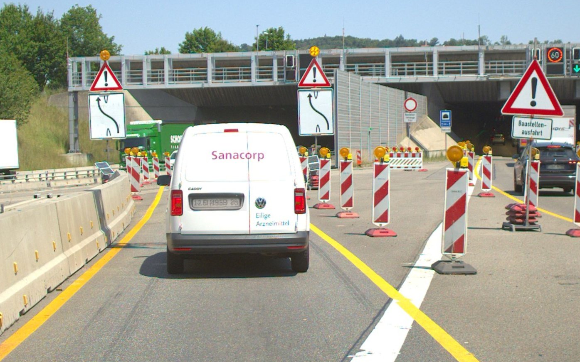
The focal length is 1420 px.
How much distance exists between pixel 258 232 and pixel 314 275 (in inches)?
43.0

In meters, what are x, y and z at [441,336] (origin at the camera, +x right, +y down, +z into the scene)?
(1.22, 1.25, 11.52)

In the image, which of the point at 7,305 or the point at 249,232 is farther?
the point at 249,232

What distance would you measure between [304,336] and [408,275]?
553 centimetres

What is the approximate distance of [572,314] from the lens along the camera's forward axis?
13.2m

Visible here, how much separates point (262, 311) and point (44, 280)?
2.31 meters

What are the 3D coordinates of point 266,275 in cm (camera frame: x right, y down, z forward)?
(-28, 113, 1718)

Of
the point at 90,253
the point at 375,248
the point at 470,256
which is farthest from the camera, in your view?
the point at 375,248

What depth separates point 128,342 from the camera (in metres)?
11.4

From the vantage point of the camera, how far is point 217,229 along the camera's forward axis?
53.9 feet

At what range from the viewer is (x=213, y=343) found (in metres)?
11.2

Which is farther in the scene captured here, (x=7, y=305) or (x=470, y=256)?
(x=470, y=256)

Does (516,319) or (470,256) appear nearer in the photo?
(516,319)

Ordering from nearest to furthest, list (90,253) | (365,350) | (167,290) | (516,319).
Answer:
(365,350)
(516,319)
(167,290)
(90,253)

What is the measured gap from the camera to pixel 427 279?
54.1 feet

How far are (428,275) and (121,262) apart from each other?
4544 millimetres

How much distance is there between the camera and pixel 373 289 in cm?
1541

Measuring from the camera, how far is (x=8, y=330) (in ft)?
38.2

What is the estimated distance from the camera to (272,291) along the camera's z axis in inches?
609

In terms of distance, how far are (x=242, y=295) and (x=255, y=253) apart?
1.60 m

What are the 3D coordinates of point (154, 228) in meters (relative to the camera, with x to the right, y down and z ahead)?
(-2.63, 0.91, 27.75)

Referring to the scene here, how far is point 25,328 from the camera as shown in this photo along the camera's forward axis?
1231 cm

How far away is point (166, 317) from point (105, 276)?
4.32m
